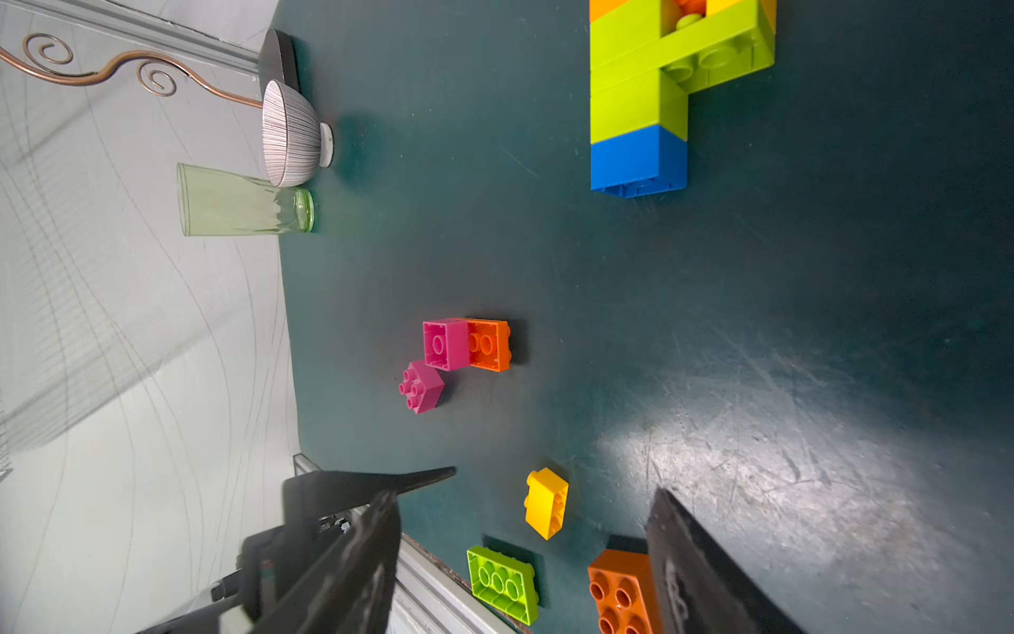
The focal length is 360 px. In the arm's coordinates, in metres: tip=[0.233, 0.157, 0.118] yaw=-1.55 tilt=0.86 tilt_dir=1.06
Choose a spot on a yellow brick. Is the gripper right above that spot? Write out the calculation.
Yellow brick: pixel (642, 102)
Going straight down, the gripper lands at: (681, 410)
Offset right in the picture ≈ -0.007 m
Offset up in the picture ≈ 0.126 m
Picture right, in the arm's axes = (cos(yaw), sin(yaw)) = (cos(-1.55), sin(-1.55)) = (0.021, -1.000)
Picture up, in the arm's axes = (-sin(yaw), cos(yaw)) = (1.000, 0.021)
Move = offset right × picture right + offset up × picture up = -0.007 × (0.021, -1.000) + 0.126 × (1.000, 0.021) = (0.126, 0.010) m
Target = tip + move = (0.233, 0.157) + (0.126, 0.010) = (0.359, 0.167) m
Length of the move = √(0.126² + 0.010²) = 0.126 m
Lined up (within 0.02 m)? 0.126 ≥ 0.02, so no
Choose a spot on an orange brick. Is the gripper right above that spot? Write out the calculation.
Orange brick: pixel (621, 579)
Going straight down, the gripper lands at: (681, 410)
Offset right in the picture ≈ -0.020 m
Offset up in the picture ≈ -0.083 m
Picture right, in the arm's axes = (cos(yaw), sin(yaw)) = (cos(-1.55), sin(-1.55)) = (0.021, -1.000)
Picture up, in the arm's axes = (-sin(yaw), cos(yaw)) = (1.000, 0.021)
Move = offset right × picture right + offset up × picture up = -0.020 × (0.021, -1.000) + (-0.083) × (1.000, 0.021) = (-0.083, 0.018) m
Target = tip + move = (0.233, 0.157) + (-0.083, 0.018) = (0.150, 0.175) m
Length of the move = √((-0.083)² + 0.018²) = 0.085 m
Lined up (within 0.02 m)? 0.085 ≥ 0.02, so no
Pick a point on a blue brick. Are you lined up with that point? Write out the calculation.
Blue brick: pixel (639, 161)
Going straight down, the gripper lands at: (681, 410)
Offset right in the picture ≈ -0.008 m
Offset up in the picture ≈ 0.104 m
Picture right, in the arm's axes = (cos(yaw), sin(yaw)) = (cos(-1.55), sin(-1.55)) = (0.021, -1.000)
Picture up, in the arm's axes = (-sin(yaw), cos(yaw)) = (1.000, 0.021)
Move = offset right × picture right + offset up × picture up = -0.008 × (0.021, -1.000) + 0.104 × (1.000, 0.021) = (0.104, 0.010) m
Target = tip + move = (0.233, 0.157) + (0.104, 0.010) = (0.337, 0.167) m
Length of the move = √(0.104² + 0.010²) = 0.104 m
Lined up (within 0.02 m)? 0.104 ≥ 0.02, so no
